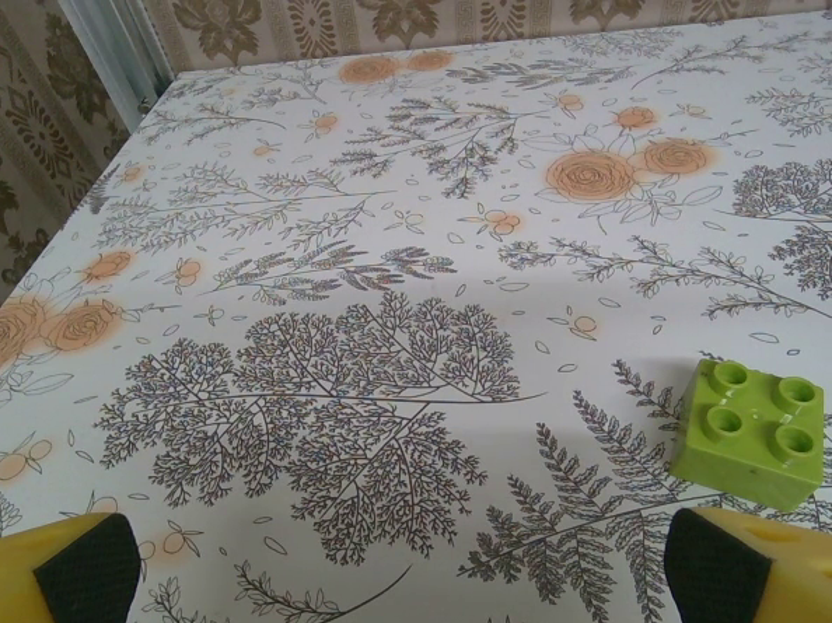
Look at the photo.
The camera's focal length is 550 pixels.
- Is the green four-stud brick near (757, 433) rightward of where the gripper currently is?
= Yes
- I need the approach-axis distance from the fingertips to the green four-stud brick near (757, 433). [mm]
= 50
